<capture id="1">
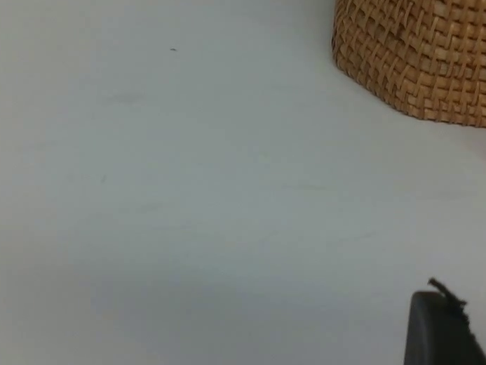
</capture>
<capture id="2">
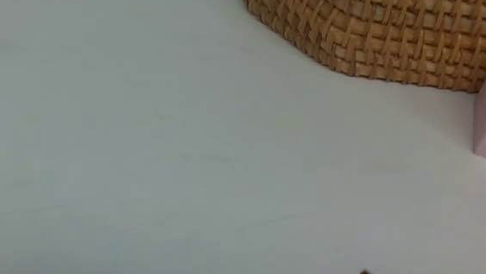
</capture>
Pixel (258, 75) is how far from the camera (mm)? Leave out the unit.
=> 327
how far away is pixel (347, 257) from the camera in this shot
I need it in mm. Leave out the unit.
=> 267
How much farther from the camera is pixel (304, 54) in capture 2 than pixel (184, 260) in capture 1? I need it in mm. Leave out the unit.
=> 91
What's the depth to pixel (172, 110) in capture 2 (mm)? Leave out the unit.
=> 302
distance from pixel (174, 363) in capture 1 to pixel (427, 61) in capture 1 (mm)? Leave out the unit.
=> 181
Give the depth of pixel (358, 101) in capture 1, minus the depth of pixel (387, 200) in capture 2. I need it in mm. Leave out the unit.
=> 44
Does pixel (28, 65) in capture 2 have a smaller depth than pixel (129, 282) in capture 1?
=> No.
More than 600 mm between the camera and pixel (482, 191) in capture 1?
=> No.
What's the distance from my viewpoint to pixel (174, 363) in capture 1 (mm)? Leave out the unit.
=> 221
